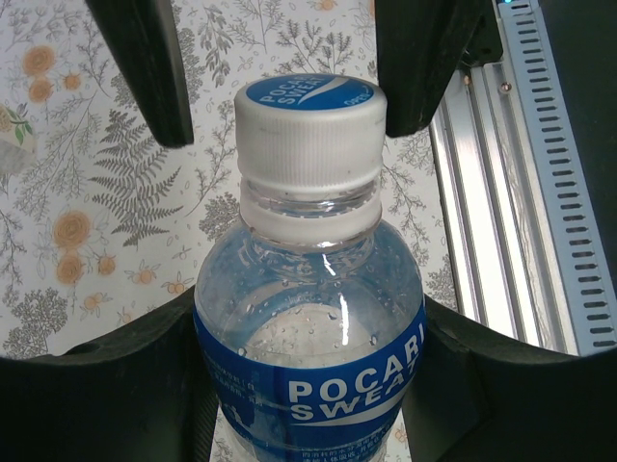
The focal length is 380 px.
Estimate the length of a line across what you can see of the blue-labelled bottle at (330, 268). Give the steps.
Actual span: about 5.5 cm
Edge pixels: (201, 268), (416, 268)
Span in the image = 416 - 201 = 215 px
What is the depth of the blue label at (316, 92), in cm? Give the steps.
Actual span: about 2.4 cm
Edge pixels: (247, 92), (373, 92)
Span in the image = 373 - 247 = 126 px
Distance from the camera = focal length * actual span / span in the image = 380 * 2.4 / 126 = 7.2 cm
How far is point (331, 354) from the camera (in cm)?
7.7
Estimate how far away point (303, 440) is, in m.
0.09
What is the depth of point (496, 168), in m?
0.36
